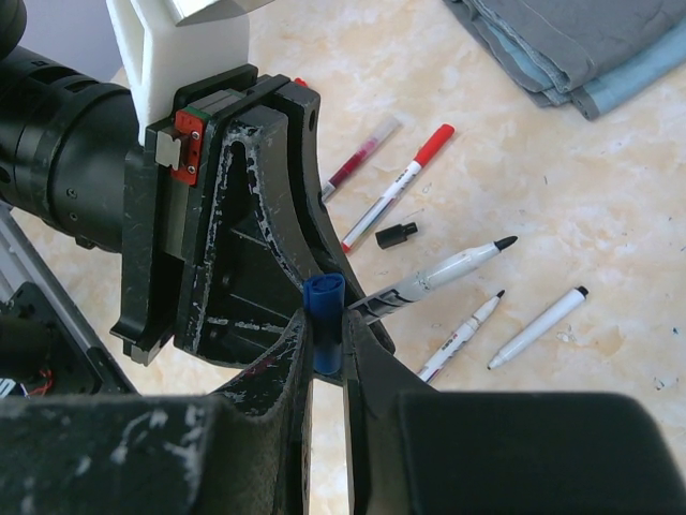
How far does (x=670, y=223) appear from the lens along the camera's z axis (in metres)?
0.28

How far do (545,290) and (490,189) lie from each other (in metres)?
0.09

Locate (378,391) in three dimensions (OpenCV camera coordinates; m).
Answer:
(0.007, 0.024, 0.079)

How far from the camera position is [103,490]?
0.03m

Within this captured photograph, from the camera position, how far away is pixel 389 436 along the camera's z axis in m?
0.04

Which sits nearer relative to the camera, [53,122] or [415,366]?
[53,122]

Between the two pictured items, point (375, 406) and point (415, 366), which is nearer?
point (375, 406)

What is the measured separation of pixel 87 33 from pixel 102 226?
2.061 ft

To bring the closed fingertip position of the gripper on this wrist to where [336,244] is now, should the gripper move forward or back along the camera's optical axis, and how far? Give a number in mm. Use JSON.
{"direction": "forward", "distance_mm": 23}

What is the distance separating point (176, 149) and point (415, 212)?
266 millimetres

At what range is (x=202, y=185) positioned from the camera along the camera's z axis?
4.60 inches

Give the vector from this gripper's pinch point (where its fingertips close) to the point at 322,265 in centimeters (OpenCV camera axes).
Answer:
(-0.5, -1.8, 1.9)

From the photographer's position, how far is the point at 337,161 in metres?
0.40

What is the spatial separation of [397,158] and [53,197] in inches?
11.26

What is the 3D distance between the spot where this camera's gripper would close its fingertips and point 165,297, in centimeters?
6.1

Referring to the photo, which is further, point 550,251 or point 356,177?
point 356,177

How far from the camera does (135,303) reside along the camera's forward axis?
0.14 meters

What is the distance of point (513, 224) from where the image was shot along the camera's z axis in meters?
0.32

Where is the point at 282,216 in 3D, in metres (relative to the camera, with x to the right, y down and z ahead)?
(-0.019, -0.014, 0.133)

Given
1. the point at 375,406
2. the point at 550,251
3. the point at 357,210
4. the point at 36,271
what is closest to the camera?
the point at 375,406

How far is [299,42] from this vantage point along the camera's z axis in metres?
0.47

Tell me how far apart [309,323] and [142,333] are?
63 millimetres

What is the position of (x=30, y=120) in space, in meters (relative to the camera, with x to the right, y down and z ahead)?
(-0.102, -0.046, 0.135)

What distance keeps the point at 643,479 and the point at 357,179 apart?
365 millimetres

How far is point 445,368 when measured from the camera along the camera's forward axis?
30.6 centimetres

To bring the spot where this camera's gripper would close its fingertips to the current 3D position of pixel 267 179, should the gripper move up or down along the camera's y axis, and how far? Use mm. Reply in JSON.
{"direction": "up", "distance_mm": 44}

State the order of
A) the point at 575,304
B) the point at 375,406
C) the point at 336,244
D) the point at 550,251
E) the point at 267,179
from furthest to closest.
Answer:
the point at 550,251 → the point at 575,304 → the point at 336,244 → the point at 267,179 → the point at 375,406
